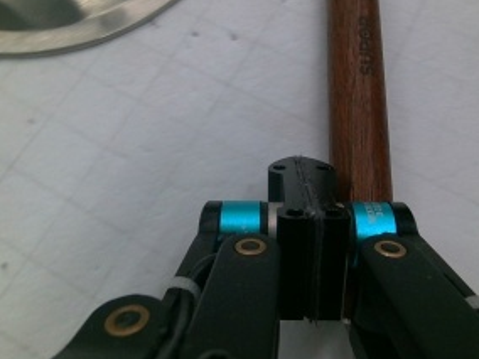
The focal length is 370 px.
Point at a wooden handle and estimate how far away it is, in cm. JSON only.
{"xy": [356, 71], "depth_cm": 9.3}
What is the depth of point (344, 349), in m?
0.099
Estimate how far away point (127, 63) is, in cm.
12.9
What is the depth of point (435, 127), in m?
0.121
